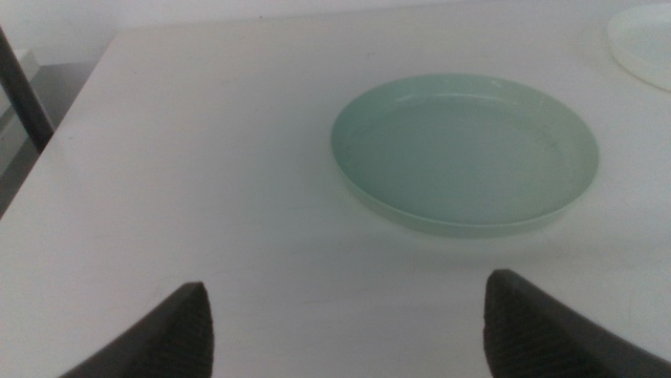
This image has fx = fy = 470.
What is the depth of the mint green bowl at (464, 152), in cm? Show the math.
Actual size ≈ 19.2 cm
Edge pixels: (331, 150), (598, 150)
Apparent size = 598 - 331 = 267 px
Distance from the camera = focal length * actual size / apparent size = 470 * 19.2 / 267 = 33.8 cm
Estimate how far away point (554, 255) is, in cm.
28.4
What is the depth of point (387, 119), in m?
0.397
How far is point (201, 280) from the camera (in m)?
0.285
